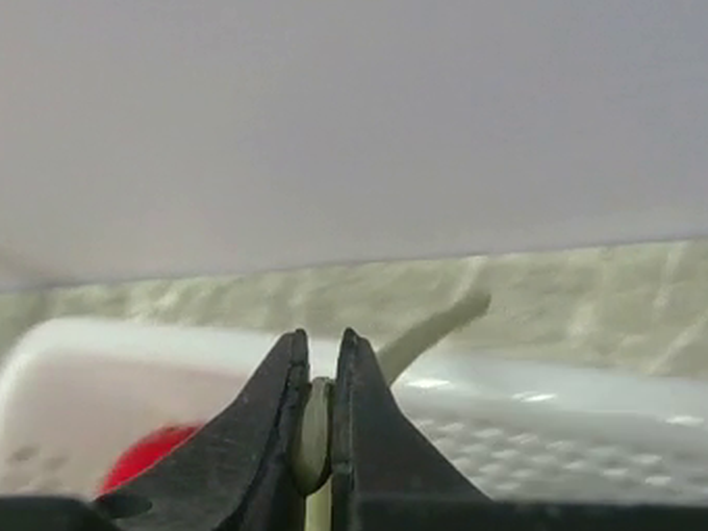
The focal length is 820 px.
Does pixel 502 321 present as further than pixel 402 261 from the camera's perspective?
No

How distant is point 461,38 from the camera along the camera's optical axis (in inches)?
8.27

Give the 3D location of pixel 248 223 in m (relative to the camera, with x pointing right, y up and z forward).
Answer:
(-0.046, 0.018, 0.362)

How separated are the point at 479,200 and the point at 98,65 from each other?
139 mm

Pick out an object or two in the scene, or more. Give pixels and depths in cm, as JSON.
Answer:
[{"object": "pale melon stalk", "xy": [313, 427], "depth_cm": 10.8}]

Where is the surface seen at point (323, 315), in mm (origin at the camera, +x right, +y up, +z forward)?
(-14, -23, 379)

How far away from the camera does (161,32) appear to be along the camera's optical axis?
0.230 m

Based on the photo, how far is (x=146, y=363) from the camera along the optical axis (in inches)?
11.21

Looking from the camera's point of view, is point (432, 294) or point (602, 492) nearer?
point (602, 492)

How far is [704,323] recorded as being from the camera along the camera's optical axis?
0.280 m

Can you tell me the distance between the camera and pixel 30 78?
0.267 metres

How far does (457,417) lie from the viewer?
21.4cm

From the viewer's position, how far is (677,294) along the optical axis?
0.950 feet

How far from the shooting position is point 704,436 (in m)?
0.174

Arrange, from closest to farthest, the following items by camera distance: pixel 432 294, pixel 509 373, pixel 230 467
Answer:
pixel 230 467 < pixel 509 373 < pixel 432 294

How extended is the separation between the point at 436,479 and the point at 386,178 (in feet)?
0.716

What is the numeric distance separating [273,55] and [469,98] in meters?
0.058

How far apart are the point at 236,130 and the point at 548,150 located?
105 mm
